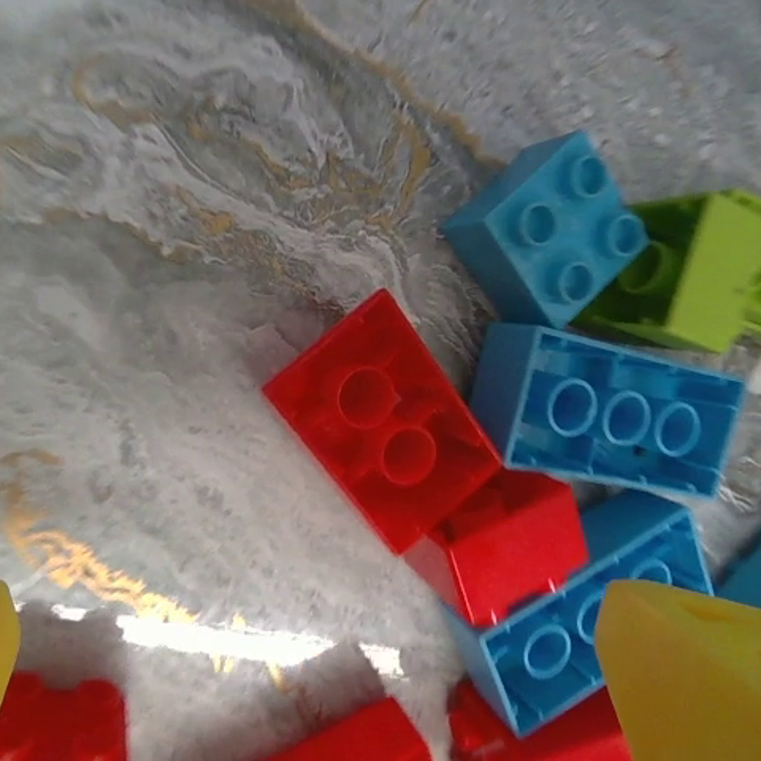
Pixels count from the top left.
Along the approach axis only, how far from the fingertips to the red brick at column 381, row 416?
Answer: Approx. 43 mm
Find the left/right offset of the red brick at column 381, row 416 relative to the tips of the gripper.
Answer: 15 mm to the right
